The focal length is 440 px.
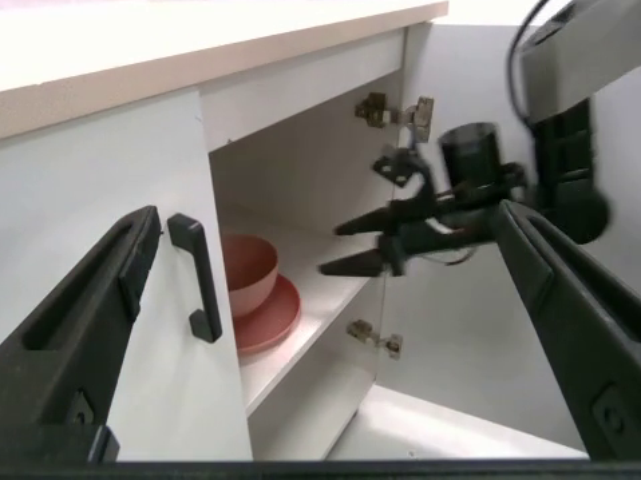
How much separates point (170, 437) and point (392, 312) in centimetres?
50.7

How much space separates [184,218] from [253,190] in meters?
0.53

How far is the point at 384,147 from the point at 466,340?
0.35 meters

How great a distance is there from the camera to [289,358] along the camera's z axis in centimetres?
51.7

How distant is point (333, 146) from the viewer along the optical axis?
0.66 metres

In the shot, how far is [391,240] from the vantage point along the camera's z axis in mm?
509

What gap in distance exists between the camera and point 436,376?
0.79 m

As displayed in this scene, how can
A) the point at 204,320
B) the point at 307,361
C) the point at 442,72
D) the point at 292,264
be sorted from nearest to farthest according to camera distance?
the point at 204,320 → the point at 442,72 → the point at 292,264 → the point at 307,361

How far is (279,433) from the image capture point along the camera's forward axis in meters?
0.73

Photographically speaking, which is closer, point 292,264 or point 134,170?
point 134,170

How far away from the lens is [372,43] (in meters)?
0.46

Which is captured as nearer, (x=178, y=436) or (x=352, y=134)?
(x=178, y=436)

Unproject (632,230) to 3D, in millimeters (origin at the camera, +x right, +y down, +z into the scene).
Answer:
(395, -12, 570)

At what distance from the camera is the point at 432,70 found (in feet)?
1.82

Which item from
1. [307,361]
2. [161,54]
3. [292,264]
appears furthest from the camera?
[307,361]

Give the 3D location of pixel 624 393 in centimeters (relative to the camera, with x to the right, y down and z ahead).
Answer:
(5.5, 2.8, 8.1)

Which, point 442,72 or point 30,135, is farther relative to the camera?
point 442,72

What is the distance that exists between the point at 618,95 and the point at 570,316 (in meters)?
0.53

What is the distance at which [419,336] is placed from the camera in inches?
29.88

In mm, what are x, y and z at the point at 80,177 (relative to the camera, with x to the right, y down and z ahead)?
(-113, -30, 201)

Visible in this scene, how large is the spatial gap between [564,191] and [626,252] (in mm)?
235

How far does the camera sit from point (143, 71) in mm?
212
